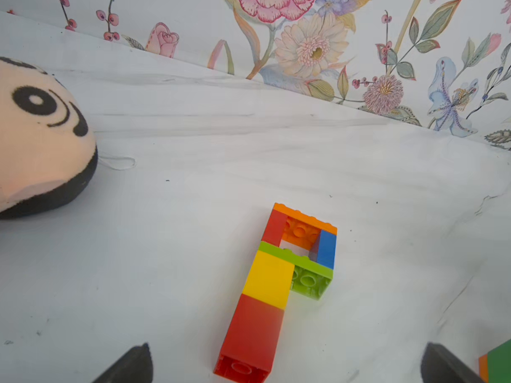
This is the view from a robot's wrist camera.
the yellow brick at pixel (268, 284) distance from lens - 0.199 m.
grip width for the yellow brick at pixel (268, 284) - 0.031 m.
